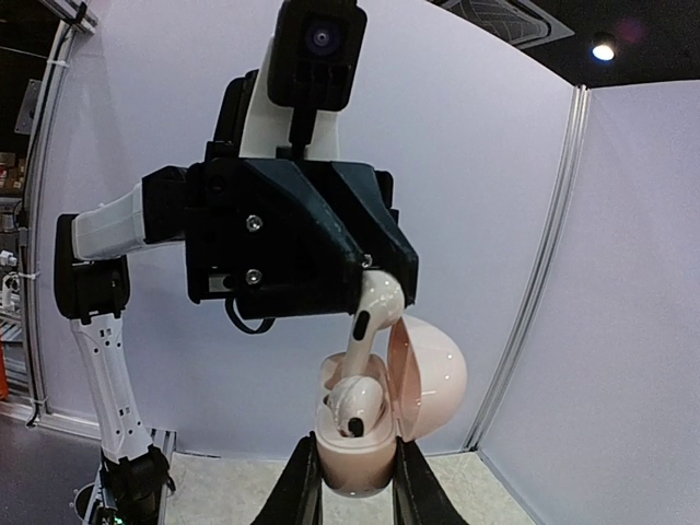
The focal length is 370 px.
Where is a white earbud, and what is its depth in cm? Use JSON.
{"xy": [356, 399], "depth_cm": 8.1}
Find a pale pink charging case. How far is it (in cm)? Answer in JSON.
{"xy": [423, 382], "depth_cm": 7.7}
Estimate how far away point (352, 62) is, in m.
0.143
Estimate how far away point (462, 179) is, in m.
0.683
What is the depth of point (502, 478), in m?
0.729
